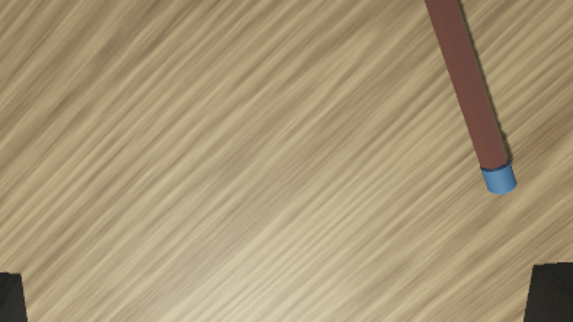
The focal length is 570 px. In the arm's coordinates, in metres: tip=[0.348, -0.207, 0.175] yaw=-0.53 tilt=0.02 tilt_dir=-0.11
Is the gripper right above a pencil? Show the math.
Pencil: at (454, 41)
Going straight down, the gripper lands at: (247, 142)
Gap right in the picture ≈ 0.064 m
Gap up in the picture ≈ 0.035 m
Picture right, in the arm's axes = (cos(yaw), sin(yaw)) = (cos(-0.53), sin(-0.53)) = (0.863, -0.506)
Picture up, in the arm's axes = (-sin(yaw), cos(yaw)) = (0.506, 0.863)
Move = gap right × picture right + gap up × picture up = 0.064 × (0.863, -0.506) + 0.035 × (0.506, 0.863) = (0.073, -0.002) m
Target = tip + move = (0.348, -0.207) + (0.073, -0.002) = (0.421, -0.209) m
Distance to move = √(0.073² + (-0.002)²) = 0.073 m
Lined up (within 0.02 m)? 0.073 ≥ 0.02, so no
